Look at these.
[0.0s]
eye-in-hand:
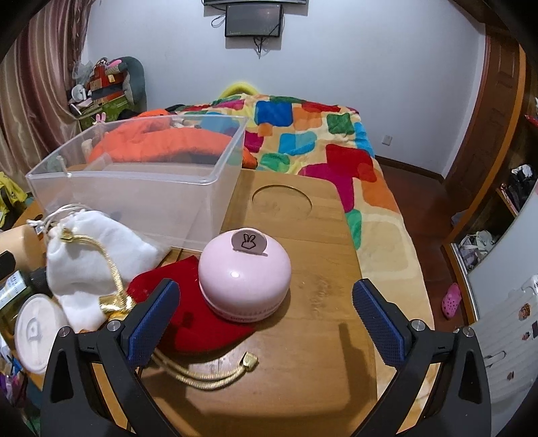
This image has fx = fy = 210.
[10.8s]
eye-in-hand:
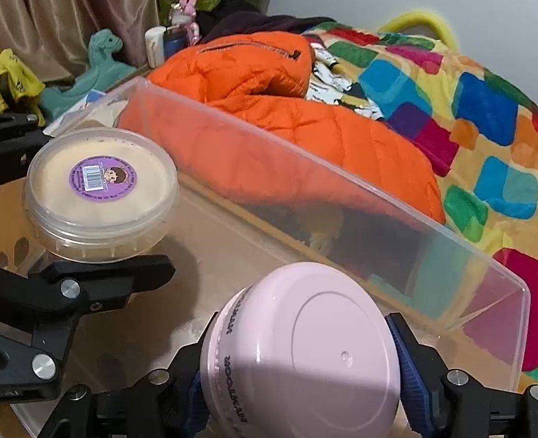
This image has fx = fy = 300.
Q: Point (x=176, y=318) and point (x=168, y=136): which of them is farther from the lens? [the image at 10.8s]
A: point (x=168, y=136)
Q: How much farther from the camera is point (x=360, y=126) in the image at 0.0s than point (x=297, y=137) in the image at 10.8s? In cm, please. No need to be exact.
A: 34 cm
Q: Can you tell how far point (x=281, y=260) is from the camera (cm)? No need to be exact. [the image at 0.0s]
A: 12 cm
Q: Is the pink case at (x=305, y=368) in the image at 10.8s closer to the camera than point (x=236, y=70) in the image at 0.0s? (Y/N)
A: Y
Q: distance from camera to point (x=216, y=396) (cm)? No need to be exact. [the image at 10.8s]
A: 7 cm
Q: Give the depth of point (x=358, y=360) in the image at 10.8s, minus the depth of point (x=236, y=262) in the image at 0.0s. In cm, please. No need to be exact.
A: -4 cm
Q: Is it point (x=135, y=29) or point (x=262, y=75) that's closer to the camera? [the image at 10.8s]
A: point (x=262, y=75)
